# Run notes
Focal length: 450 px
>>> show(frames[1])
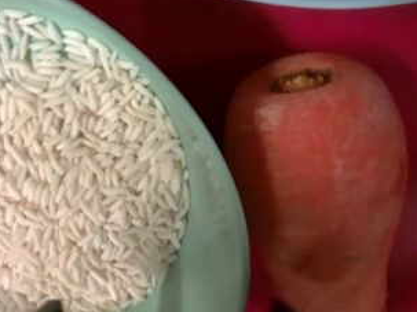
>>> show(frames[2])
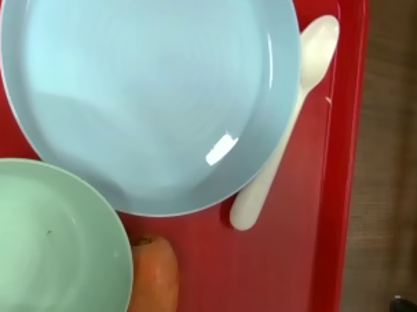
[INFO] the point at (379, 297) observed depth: 39.2 cm
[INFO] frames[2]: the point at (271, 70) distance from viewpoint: 30.2 cm
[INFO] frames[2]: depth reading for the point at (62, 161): 24.0 cm
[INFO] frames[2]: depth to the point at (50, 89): 23.7 cm
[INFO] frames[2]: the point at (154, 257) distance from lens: 23.9 cm
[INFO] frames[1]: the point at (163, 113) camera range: 11.0 cm
